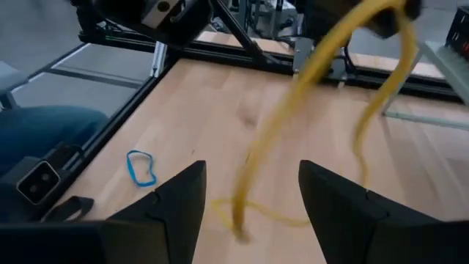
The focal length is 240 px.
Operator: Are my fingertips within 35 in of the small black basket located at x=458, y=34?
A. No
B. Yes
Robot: B.
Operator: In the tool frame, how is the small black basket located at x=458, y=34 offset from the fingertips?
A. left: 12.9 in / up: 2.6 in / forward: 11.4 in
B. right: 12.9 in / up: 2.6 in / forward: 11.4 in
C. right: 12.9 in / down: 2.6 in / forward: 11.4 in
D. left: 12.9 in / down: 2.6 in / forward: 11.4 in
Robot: B.
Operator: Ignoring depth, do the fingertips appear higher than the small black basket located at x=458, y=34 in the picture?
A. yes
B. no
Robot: B.
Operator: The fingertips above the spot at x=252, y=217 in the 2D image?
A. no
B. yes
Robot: B.
